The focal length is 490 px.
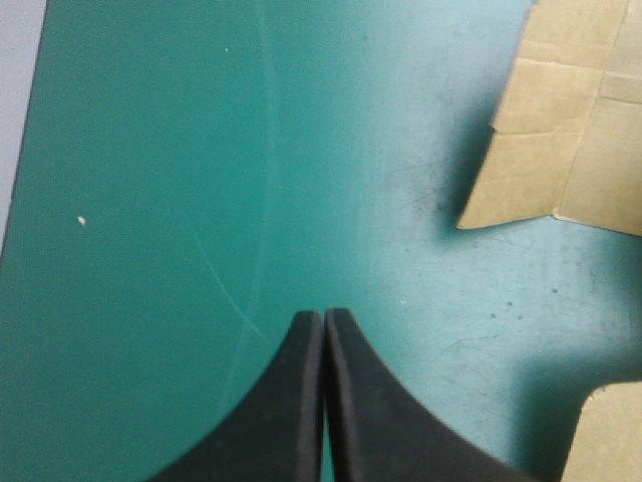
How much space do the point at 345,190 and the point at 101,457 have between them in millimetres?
243

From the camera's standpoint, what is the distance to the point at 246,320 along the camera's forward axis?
0.339 m

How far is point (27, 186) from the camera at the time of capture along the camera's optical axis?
0.373 metres

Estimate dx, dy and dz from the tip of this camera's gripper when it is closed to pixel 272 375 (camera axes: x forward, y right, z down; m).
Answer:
(-0.033, -0.009, -0.004)

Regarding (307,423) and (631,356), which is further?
(631,356)

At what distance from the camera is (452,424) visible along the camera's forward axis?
1.030 ft

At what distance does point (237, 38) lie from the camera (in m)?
0.373

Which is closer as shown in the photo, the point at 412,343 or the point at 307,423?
the point at 307,423

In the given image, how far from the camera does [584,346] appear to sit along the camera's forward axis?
1.025ft

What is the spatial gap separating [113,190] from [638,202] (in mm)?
354

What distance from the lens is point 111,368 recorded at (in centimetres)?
34.4

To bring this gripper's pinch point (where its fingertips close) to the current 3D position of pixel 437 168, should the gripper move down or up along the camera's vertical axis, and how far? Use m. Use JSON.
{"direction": "up", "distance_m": 0.064}

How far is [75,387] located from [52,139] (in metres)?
0.182

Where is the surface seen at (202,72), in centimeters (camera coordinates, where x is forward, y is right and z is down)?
(37.2, -8.6, -10.7)

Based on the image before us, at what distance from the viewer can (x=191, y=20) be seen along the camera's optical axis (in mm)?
380

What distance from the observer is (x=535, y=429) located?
30.8cm

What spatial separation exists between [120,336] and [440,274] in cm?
22.3

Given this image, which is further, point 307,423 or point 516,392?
point 516,392

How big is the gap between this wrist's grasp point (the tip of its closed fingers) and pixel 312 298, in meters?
0.217

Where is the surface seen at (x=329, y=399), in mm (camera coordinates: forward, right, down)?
(101, 3, 37)

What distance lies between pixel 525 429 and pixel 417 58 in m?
0.254

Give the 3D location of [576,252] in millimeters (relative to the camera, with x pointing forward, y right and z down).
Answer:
(322, 167, 23)

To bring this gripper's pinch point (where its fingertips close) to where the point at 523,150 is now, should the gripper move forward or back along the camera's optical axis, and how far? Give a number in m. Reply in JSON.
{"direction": "forward", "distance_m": 0.160}

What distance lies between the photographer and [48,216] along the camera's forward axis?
0.368m

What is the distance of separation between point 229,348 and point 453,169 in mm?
195
